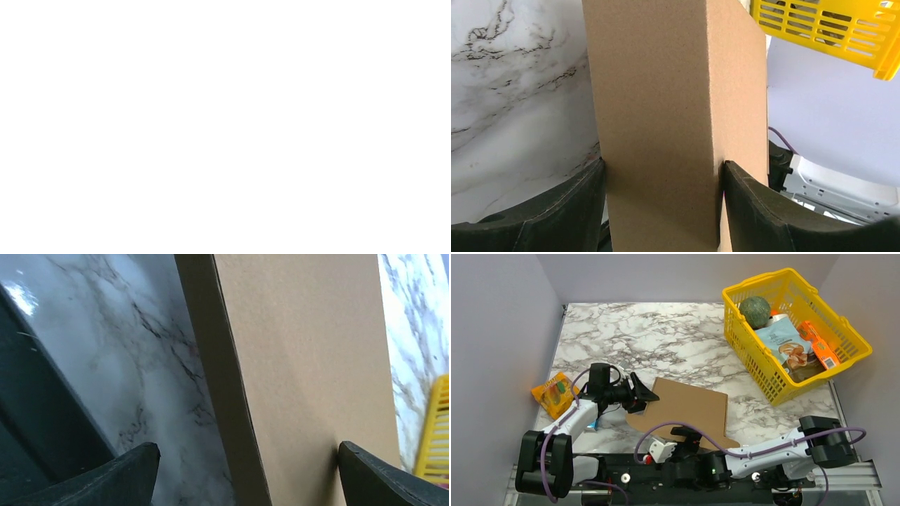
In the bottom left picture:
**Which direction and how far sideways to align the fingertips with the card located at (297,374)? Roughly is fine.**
22 mm to the right or so.

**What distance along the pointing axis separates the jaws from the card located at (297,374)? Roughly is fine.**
Around 16 mm to go.

